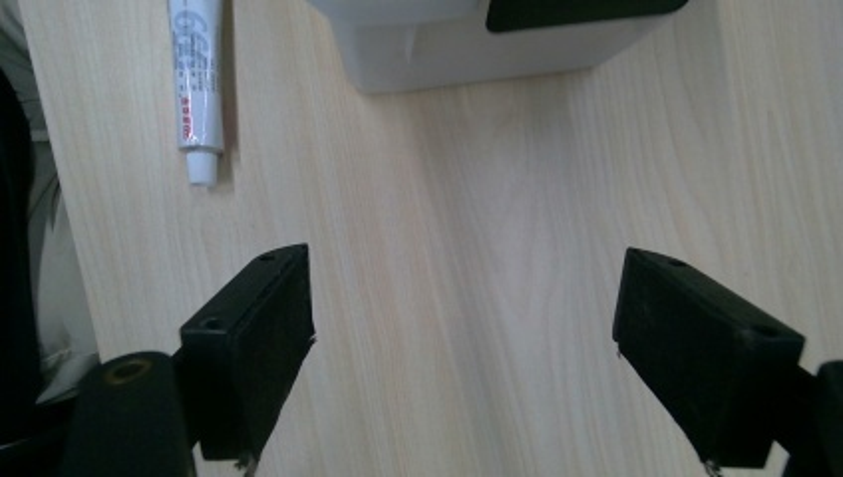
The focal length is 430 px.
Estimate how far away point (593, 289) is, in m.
0.267
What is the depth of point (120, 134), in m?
0.234
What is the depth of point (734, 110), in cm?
27.3
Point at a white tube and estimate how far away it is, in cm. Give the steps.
Location: (209, 148)
Edge pixels: (175, 93), (218, 93)
Size in the image = 218 − 175 = 43 px
Actual size ≈ 2.1 cm
Depth = focal length × actual size / size in the image = 430 × 2.1 / 43 = 21.0 cm
